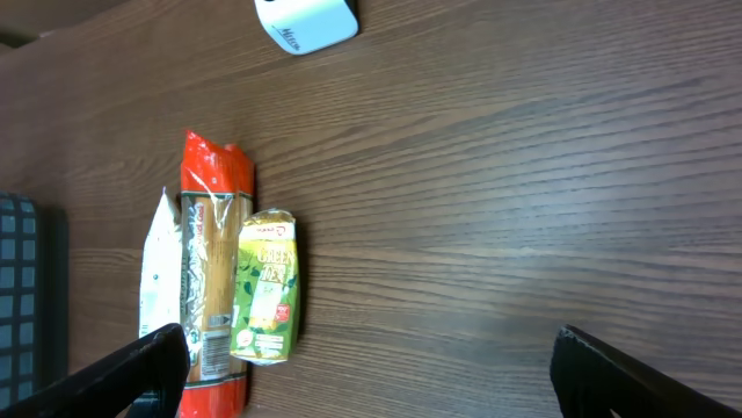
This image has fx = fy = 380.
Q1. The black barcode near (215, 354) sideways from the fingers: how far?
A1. Best guess: 0.146 m to the left.

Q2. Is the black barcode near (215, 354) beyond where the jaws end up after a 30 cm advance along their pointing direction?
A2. No

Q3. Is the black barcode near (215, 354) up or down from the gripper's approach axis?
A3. You'd move down.

